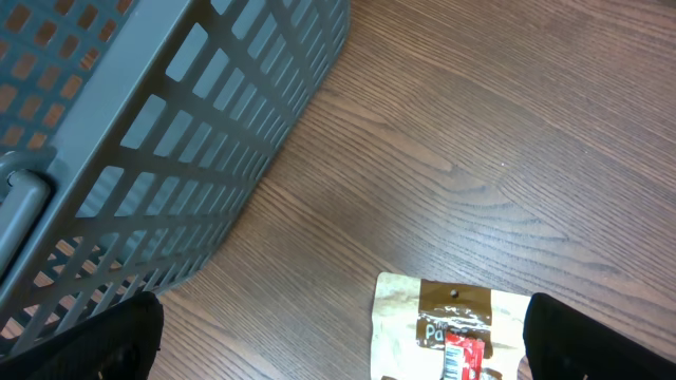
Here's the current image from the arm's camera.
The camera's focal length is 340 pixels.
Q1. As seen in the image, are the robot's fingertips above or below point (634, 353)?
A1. above

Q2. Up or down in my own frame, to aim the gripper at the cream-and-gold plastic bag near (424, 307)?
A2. down

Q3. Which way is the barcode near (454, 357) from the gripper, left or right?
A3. right

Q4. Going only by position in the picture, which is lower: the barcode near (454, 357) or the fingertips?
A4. the barcode near (454, 357)

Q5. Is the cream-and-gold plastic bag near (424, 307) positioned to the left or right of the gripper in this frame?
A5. right

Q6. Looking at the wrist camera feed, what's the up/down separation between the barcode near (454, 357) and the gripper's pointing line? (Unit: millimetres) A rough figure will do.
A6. down: 201 millimetres

